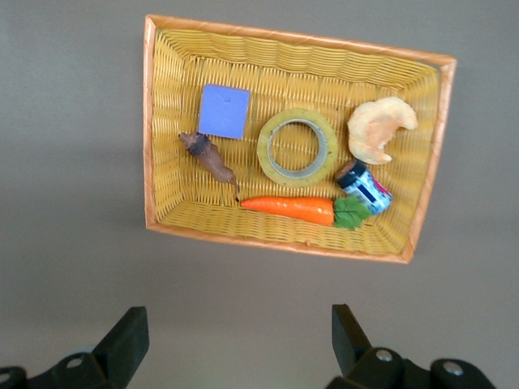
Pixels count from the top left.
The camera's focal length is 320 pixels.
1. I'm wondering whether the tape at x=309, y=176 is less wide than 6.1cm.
No.
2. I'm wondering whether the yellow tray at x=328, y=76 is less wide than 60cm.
Yes.
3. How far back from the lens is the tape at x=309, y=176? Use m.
Around 0.438m.
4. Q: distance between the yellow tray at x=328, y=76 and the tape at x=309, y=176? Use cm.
Around 14.6cm.
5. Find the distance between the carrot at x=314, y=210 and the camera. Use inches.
Around 18.5in.
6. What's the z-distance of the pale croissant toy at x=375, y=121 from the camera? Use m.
Around 0.417m.
